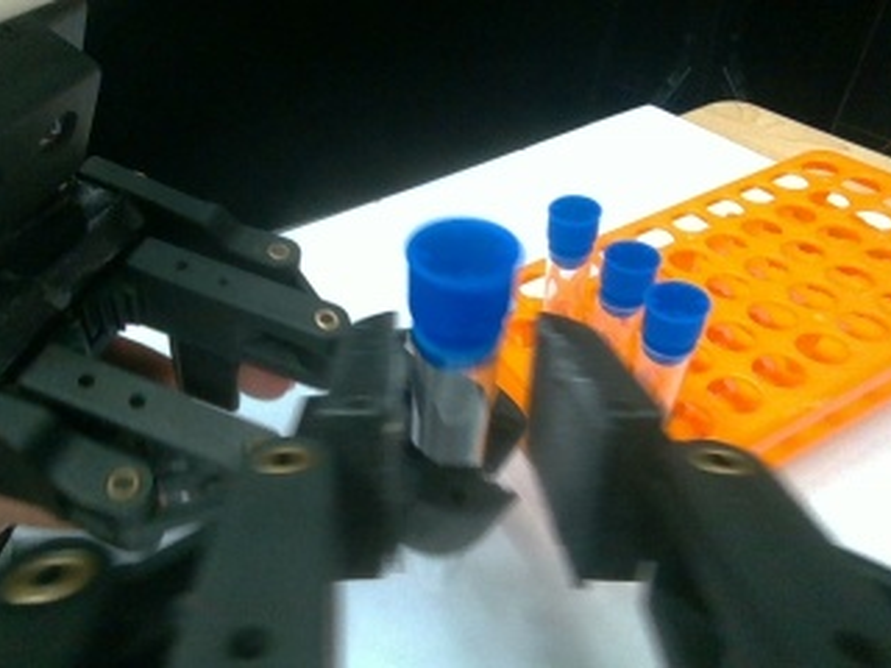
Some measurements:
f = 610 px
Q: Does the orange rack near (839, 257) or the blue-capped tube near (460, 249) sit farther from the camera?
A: The orange rack
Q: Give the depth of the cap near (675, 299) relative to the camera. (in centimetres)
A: 15.7 centimetres
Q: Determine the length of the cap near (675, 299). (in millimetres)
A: 21 millimetres
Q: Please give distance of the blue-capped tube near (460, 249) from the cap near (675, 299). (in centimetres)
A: 10.9 centimetres
